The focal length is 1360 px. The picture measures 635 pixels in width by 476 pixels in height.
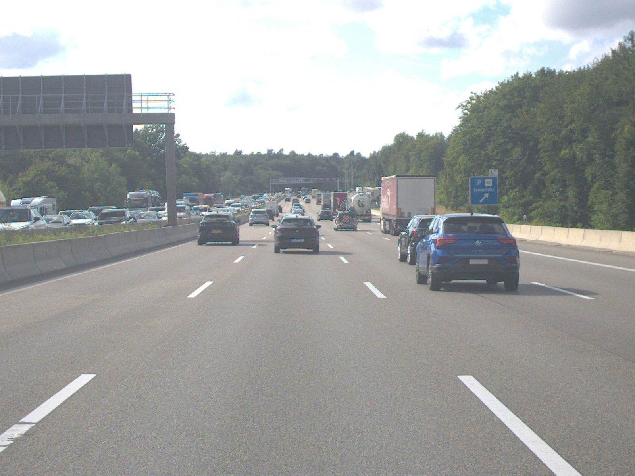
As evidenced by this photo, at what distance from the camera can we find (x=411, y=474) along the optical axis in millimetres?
8098

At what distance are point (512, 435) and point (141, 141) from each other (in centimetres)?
7165

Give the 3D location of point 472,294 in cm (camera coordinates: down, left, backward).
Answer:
(105, -290, -2545)

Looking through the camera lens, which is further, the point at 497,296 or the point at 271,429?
the point at 497,296

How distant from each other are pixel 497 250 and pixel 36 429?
16.6m

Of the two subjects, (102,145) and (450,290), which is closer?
(450,290)

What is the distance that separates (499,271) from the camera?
83.7 ft

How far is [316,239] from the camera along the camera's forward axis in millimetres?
50230

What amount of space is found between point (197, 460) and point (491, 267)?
1728 cm

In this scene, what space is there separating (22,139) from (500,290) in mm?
57323

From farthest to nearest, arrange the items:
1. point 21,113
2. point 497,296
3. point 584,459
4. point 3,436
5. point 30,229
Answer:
point 21,113 → point 30,229 → point 497,296 → point 3,436 → point 584,459

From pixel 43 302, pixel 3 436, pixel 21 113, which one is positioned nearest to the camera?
pixel 3 436

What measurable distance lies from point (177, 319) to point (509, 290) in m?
9.49

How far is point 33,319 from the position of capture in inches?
754

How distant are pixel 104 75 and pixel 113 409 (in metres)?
70.9

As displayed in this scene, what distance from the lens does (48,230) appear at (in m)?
40.2

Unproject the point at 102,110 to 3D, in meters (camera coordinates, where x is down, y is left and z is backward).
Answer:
(-7.28, 12.36, -78.34)

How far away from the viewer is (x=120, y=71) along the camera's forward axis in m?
79.6

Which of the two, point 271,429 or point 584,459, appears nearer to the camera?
point 584,459

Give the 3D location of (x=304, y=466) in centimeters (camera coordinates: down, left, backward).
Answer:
(139, 8, -833)

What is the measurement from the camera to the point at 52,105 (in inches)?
3083

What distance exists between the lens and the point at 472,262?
25273 millimetres

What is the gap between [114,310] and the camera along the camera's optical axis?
21143 mm
